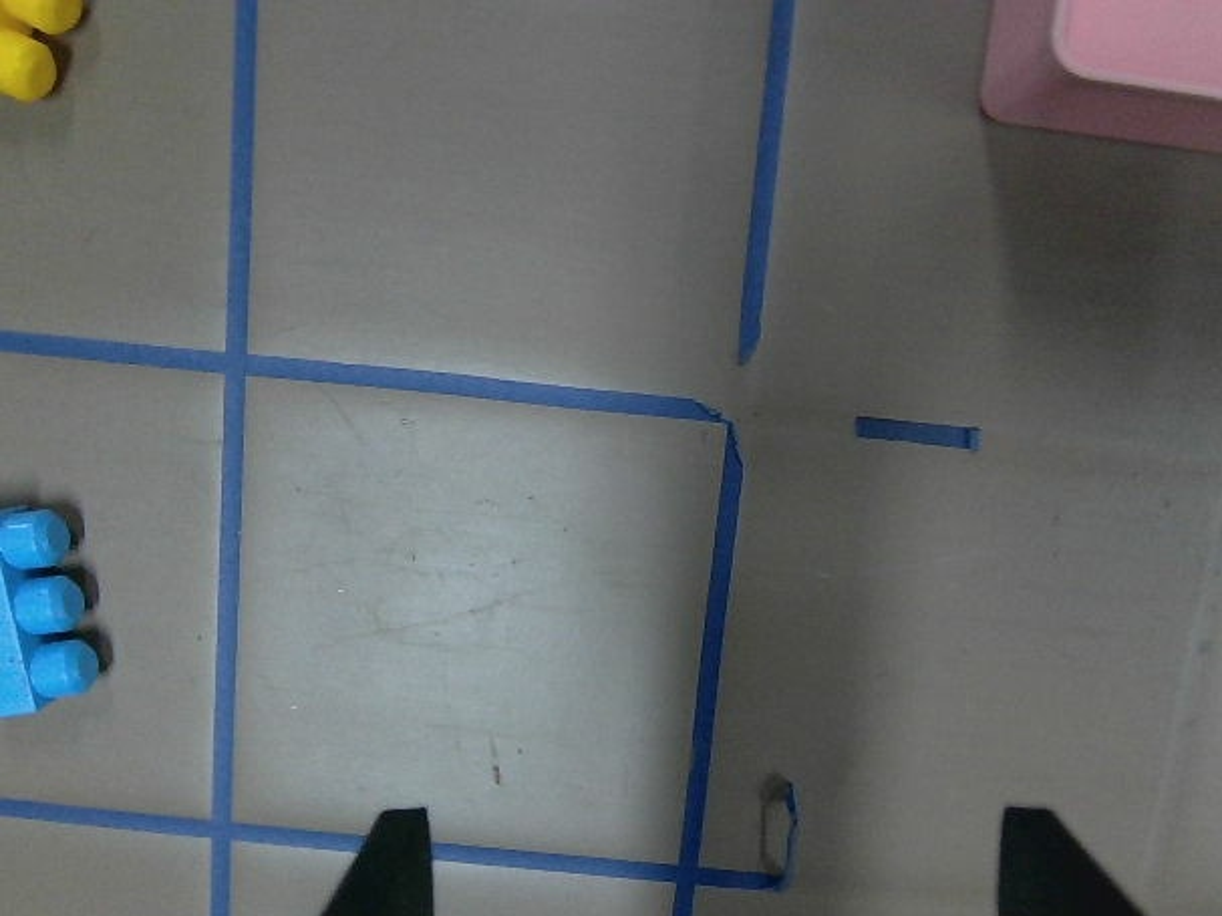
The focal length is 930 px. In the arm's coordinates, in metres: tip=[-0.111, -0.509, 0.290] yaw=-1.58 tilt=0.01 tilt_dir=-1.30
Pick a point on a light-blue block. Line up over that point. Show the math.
Light-blue block: pixel (43, 602)
Where the gripper would land: (672, 538)
Gap right in the image ≈ -0.293 m
Gap up in the image ≈ -0.019 m
Image right, in the arm's axes = (cos(yaw), sin(yaw)) = (cos(-1.58), sin(-1.58)) = (-0.009, -1.000)
Image up, in the arm's axes = (-sin(yaw), cos(yaw)) = (1.000, -0.009)
Move = gap right · image right + gap up · image up = -0.293 · (-0.009, -1.000) + (-0.019) · (1.000, -0.009) = (-0.016, 0.293) m
New position = tip + move = (-0.111, -0.509) + (-0.016, 0.293) = (-0.127, -0.216) m
Distance to move = √((-0.016)² + 0.293²) = 0.293 m
Lined up to begin with (within 0.02 m)? 0.293 ≥ 0.02, so no
